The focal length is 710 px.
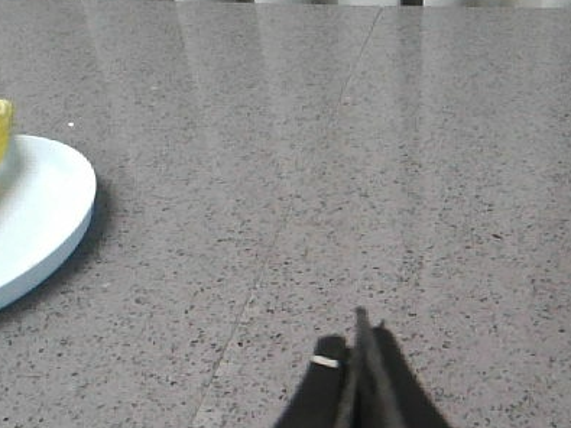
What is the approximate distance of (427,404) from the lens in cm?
8.9

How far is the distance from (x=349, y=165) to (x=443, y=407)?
200 mm

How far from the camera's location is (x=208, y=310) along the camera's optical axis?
1.206 ft

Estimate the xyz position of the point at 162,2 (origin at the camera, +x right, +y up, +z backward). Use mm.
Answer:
(-128, 222, -755)

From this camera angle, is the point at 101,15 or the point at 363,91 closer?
the point at 363,91

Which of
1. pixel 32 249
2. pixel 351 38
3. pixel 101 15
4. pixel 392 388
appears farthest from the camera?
pixel 101 15

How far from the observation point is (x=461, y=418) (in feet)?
0.973

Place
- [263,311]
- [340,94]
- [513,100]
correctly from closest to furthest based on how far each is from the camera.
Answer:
1. [263,311]
2. [513,100]
3. [340,94]

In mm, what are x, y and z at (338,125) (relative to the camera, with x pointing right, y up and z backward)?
(39, 64, -511)

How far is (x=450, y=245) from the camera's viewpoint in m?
0.389

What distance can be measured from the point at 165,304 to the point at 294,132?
18.2 cm

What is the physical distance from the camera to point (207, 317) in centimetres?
36.3

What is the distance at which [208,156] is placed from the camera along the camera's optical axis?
1.606 feet

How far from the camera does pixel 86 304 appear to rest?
38.0cm

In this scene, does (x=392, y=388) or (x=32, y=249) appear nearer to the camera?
(x=392, y=388)

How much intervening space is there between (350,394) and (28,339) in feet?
1.005

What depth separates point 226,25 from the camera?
687mm

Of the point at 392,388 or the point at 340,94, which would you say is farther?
the point at 340,94

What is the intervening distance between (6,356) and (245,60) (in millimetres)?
343

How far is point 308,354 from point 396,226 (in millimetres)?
107

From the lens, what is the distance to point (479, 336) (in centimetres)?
33.2

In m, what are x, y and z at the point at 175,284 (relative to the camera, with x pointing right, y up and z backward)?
(-0.058, -0.037, -0.385)

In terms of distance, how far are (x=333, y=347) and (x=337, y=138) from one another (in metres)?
0.393
